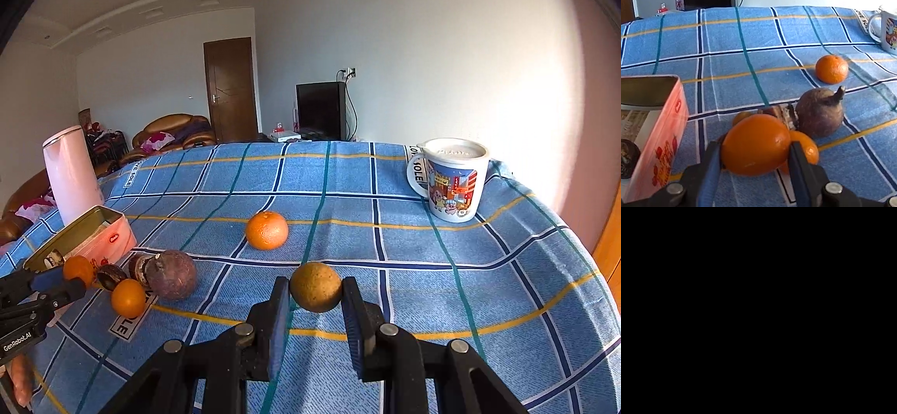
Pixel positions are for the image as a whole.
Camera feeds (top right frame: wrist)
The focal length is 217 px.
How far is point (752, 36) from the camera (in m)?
0.400
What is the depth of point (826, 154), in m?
0.187
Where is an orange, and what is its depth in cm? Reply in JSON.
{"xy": [755, 145], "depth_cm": 11.1}
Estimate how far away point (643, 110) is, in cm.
23.7
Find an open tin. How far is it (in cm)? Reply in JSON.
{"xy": [661, 120], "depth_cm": 16.2}
